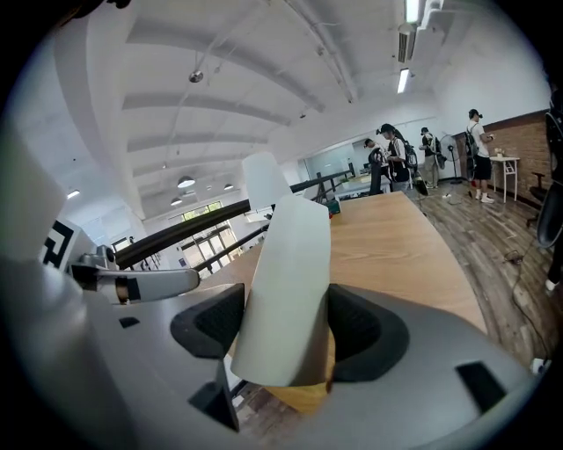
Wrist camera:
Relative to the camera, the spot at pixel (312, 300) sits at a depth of 9 cm.
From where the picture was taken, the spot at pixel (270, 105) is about 335 cm away.
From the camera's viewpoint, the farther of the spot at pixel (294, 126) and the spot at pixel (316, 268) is the spot at pixel (294, 126).
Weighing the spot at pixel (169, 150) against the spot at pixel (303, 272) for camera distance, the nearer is the spot at pixel (303, 272).
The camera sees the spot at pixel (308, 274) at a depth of 10 cm.
